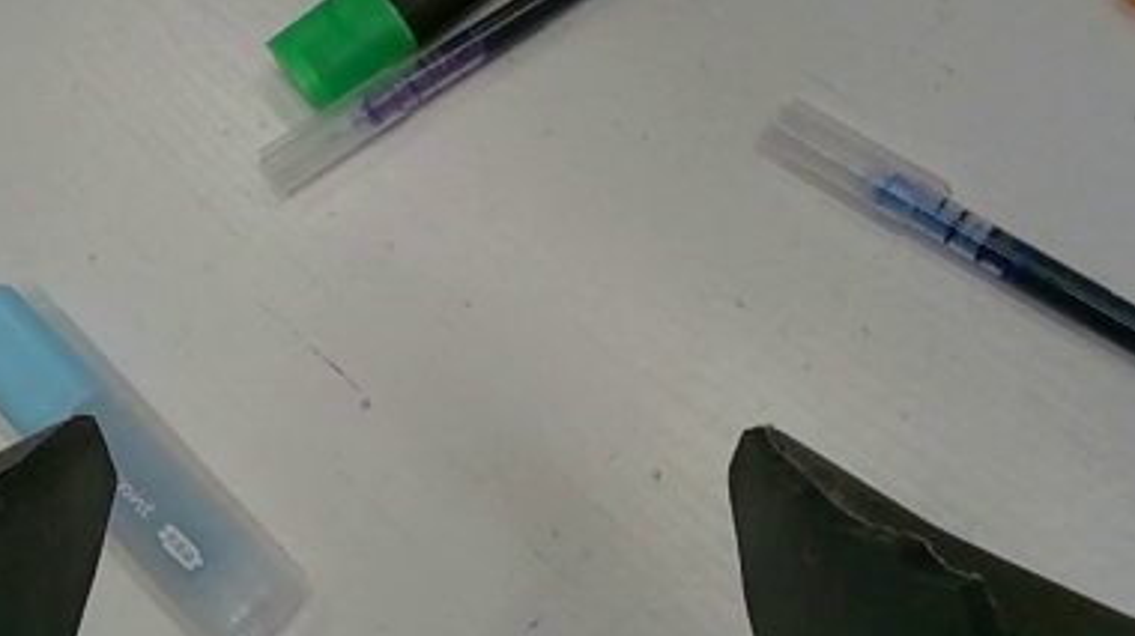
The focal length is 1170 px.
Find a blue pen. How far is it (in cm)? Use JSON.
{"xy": [807, 141], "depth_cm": 28.5}
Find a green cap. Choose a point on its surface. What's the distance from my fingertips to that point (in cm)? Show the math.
Where the fingertips would meet: at (417, 455), depth ~ 14.9 cm
Green cap: at (350, 37), depth ~ 30.4 cm
Forward = object depth - fingertip depth = 30.4 - 14.9 = 15.5 cm
Right of the fingertips ~ -2.4 cm
Down from the fingertips ~ -9.1 cm
Straight-line distance = sqrt(forward**2 + right**2 + down**2) = sqrt(15.5**2 + (-2.4)**2 + (-9.1)**2) = 18.1 cm
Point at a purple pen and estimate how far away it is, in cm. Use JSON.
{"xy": [377, 106], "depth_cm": 30.5}
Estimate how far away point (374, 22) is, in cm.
30.4
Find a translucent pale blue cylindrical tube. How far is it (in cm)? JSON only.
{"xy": [222, 574], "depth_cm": 28.2}
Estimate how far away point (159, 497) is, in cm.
29.2
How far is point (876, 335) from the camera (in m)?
0.268
